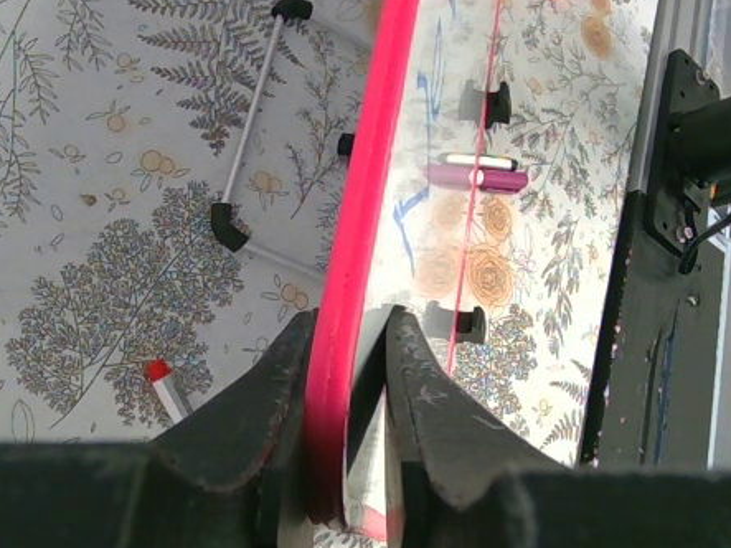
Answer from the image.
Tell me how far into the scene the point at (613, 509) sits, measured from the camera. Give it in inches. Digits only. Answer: 1.3
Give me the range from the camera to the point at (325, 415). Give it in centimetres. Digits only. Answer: 9.8
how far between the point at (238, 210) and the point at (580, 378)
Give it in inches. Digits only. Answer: 10.5
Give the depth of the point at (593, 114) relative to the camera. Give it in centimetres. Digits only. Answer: 55.8
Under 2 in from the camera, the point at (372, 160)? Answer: No.
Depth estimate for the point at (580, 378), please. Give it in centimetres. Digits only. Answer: 48.9
